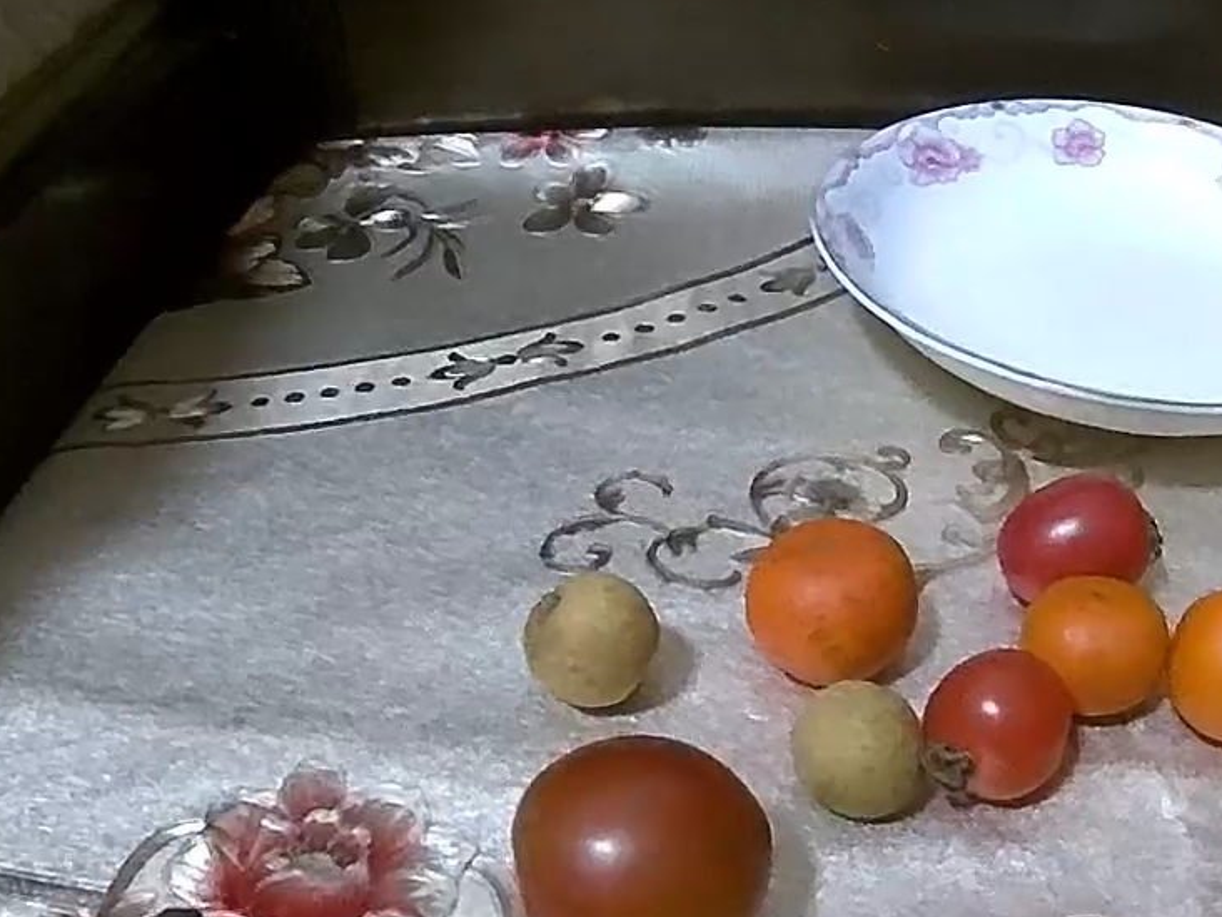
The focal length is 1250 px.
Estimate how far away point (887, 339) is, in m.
0.343
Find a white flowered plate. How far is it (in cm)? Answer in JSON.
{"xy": [1107, 264], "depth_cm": 34.9}
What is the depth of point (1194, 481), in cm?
29.0
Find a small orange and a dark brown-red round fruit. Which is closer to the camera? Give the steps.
Small orange: at (830, 603), depth ≈ 24.0 cm
Dark brown-red round fruit: at (635, 846), depth ≈ 18.7 cm
Compare the depths: 18.7 < 24.0
Answer: dark brown-red round fruit
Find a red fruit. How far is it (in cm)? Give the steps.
Pixel: (997, 725)
Endpoints: (998, 648), (998, 802)
Apparent size = 802 − 648 = 154 px
Physical size ≈ 2.8 cm
Depth = focal length × physical size ÷ apparent size = 1250 × 2.8 ÷ 154 = 22.7 cm
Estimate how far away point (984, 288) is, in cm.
34.5
